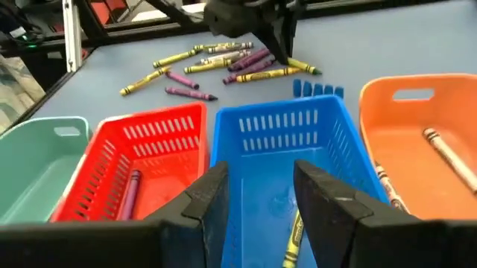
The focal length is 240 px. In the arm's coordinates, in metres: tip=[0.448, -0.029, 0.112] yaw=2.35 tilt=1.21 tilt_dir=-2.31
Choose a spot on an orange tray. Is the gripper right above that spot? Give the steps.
Orange tray: pixel (437, 196)
Spot straight below the gripper: (274, 264)
Gap right in the picture ≈ 0.136 m
Gap up in the picture ≈ 0.040 m
Picture right, in the arm's axes = (cos(yaw), sin(yaw)) = (cos(2.35), sin(2.35)) = (-0.703, 0.711)
Picture up, in the arm's axes = (-sin(yaw), cos(yaw)) = (-0.711, -0.703)
Move = gap right × picture right + gap up × picture up = 0.136 × (-0.703, 0.711) + 0.040 × (-0.711, -0.703) = (-0.124, 0.069) m
New position = tip + move = (0.448, -0.029) + (-0.124, 0.069) = (0.324, 0.040) m
Length of the move = √((-0.124)² + 0.069²) = 0.142 m
Lined up (within 0.02 m)? 0.142 ≥ 0.02, so no
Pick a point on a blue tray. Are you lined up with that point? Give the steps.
Blue tray: pixel (272, 133)
Spot straight below the gripper: (274, 264)
Gap right in the picture ≈ 0.012 m
Gap up in the picture ≈ 0.110 m
Picture right, in the arm's axes = (cos(yaw), sin(yaw)) = (cos(2.35), sin(2.35)) = (-0.703, 0.711)
Picture up, in the arm's axes = (-sin(yaw), cos(yaw)) = (-0.711, -0.703)
Move = gap right × picture right + gap up × picture up = 0.012 × (-0.703, 0.711) + 0.110 × (-0.711, -0.703) = (-0.087, -0.069) m
New position = tip + move = (0.448, -0.029) + (-0.087, -0.069) = (0.361, -0.098) m
Length of the move = √((-0.087)² + (-0.069)²) = 0.111 m
Lined up (within 0.02 m)? 0.111 ≥ 0.02, so no
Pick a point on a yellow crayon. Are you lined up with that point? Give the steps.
Yellow crayon: pixel (156, 74)
Spot straight below the gripper: (274, 264)
Gap right in the picture ≈ -0.159 m
Gap up in the picture ≈ 0.293 m
Picture right, in the arm's axes = (cos(yaw), sin(yaw)) = (cos(2.35), sin(2.35)) = (-0.703, 0.711)
Picture up, in the arm's axes = (-sin(yaw), cos(yaw)) = (-0.711, -0.703)
Move = gap right × picture right + gap up × picture up = -0.159 × (-0.703, 0.711) + 0.293 × (-0.711, -0.703) = (-0.097, -0.319) m
New position = tip + move = (0.448, -0.029) + (-0.097, -0.319) = (0.351, -0.348) m
Length of the move = √((-0.097)² + (-0.319)²) = 0.333 m
Lined up (within 0.02 m)? 0.333 ≥ 0.02, so no
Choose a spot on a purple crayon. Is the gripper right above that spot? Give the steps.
Purple crayon: pixel (173, 75)
Spot straight below the gripper: (274, 264)
Gap right in the picture ≈ -0.130 m
Gap up in the picture ≈ 0.284 m
Picture right, in the arm's axes = (cos(yaw), sin(yaw)) = (cos(2.35), sin(2.35)) = (-0.703, 0.711)
Picture up, in the arm's axes = (-sin(yaw), cos(yaw)) = (-0.711, -0.703)
Move = gap right × picture right + gap up × picture up = -0.130 × (-0.703, 0.711) + 0.284 × (-0.711, -0.703) = (-0.111, -0.292) m
New position = tip + move = (0.448, -0.029) + (-0.111, -0.292) = (0.337, -0.321) m
Length of the move = √((-0.111)² + (-0.292)²) = 0.312 m
Lined up (within 0.02 m)? 0.312 ≥ 0.02, so no
